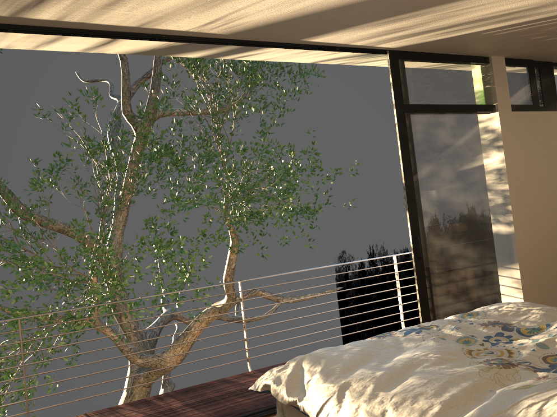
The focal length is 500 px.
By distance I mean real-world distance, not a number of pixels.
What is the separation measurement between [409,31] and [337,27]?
511 millimetres

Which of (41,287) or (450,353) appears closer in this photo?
(450,353)

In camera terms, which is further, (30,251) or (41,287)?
(30,251)

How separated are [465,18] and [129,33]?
204 centimetres

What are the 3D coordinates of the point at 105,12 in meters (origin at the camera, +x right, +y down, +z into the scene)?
(-0.90, -1.02, 2.63)

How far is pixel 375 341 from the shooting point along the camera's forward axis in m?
2.44

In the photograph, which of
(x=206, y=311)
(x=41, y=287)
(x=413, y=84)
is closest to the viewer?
(x=413, y=84)

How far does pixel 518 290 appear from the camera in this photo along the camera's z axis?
419cm

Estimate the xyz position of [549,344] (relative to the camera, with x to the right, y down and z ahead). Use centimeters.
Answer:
(114, 57, 203)

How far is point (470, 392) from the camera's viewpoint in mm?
1604

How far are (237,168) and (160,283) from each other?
2.11 metres

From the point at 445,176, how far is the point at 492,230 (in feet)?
2.18

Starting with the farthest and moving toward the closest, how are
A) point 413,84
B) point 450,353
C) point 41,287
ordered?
point 41,287
point 413,84
point 450,353

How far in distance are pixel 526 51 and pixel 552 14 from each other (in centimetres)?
124

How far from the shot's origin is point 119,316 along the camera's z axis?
11.6 metres

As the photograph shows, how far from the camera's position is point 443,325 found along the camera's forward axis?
257cm

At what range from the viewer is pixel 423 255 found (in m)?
3.82

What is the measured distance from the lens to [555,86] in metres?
4.61

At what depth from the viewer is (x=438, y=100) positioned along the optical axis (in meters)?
3.99

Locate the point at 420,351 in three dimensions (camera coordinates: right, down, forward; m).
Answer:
(0.61, 0.62, 2.12)

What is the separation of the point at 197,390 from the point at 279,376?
185cm

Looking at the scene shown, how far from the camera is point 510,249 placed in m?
4.19

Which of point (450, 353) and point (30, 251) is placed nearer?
point (450, 353)
